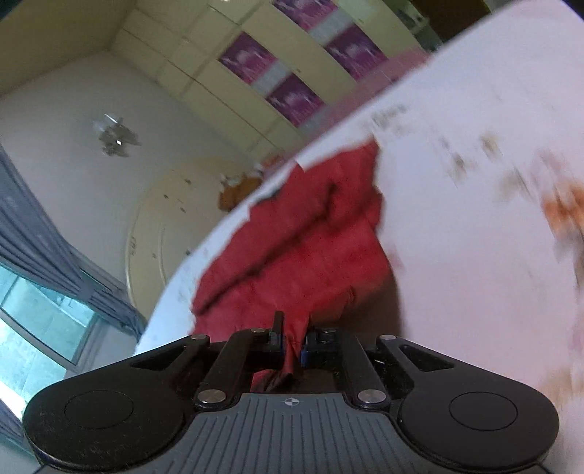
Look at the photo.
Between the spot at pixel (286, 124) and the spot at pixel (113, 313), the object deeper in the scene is the spot at pixel (286, 124).
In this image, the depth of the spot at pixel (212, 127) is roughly 257 cm.
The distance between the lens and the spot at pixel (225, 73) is 217 cm.
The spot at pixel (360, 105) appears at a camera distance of 149 cm.
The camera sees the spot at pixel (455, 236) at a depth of 23 cm.
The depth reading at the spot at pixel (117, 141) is 162 cm.
